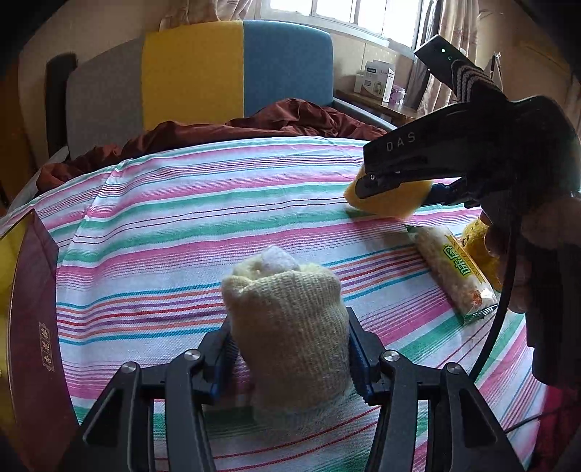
the spot at pixel (177, 82) camera depth (cm)	53.3
nearer the camera, the spot at pixel (304, 231) or the spot at pixel (252, 420)	spot at pixel (252, 420)
distance camera to the spot at pixel (310, 89) (cm)	70.9
viewer distance to the spot at pixel (303, 154) (cm)	29.0
